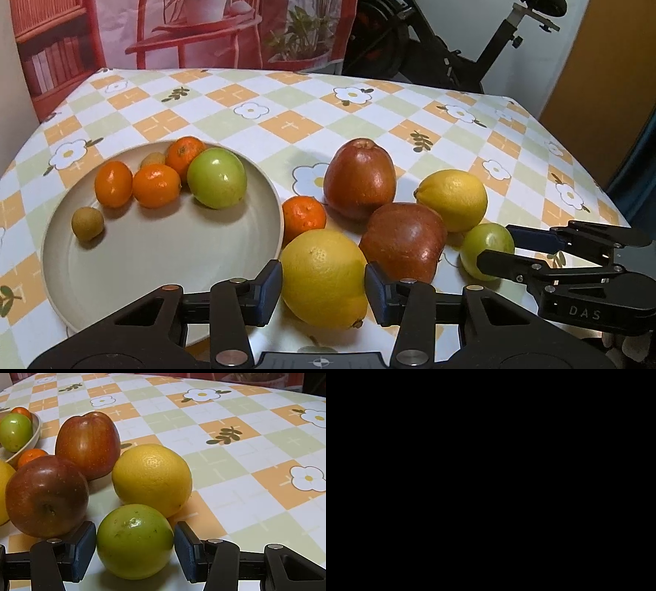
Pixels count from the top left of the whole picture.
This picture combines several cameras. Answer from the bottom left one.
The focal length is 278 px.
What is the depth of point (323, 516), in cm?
18.1
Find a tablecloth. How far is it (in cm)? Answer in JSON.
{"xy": [277, 464], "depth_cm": 24.4}
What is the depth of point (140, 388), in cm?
46.0
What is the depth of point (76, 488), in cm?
19.1
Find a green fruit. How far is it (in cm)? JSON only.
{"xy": [134, 540], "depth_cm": 13.3}
